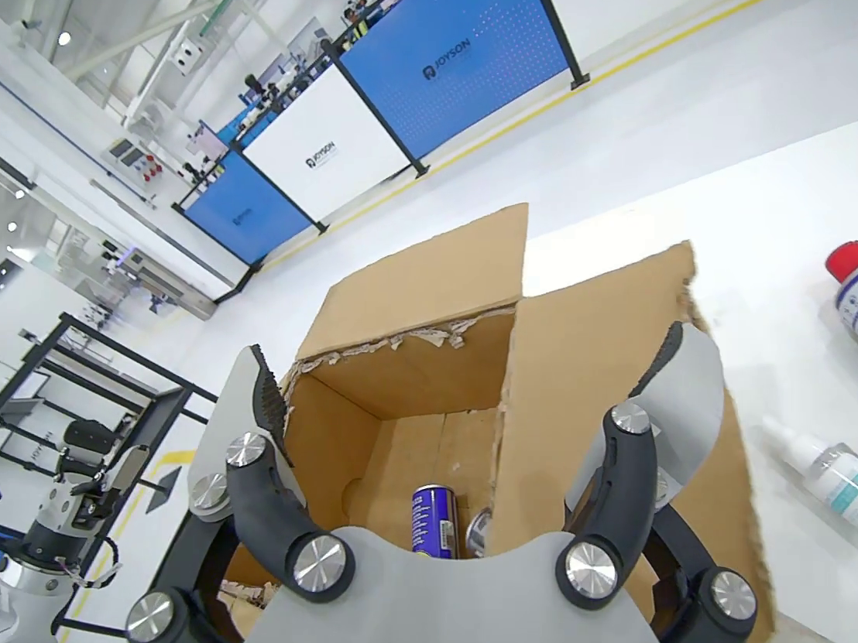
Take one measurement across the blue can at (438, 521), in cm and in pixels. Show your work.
Real span ≈ 4.8 cm
Edges: (411, 521), (460, 521)
Span in pixels = 460 - 411 = 49 px
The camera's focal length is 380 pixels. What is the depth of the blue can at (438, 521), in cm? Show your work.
Depth = focal length * real span / span in pixels = 380 * 4.8 / 49 = 37.2 cm
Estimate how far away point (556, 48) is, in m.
2.449
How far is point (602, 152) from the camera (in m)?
1.944
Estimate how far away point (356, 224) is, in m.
3.548
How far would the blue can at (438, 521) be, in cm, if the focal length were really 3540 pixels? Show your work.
Depth = focal length * real span / span in pixels = 3540 * 4.8 / 49 = 346.8 cm
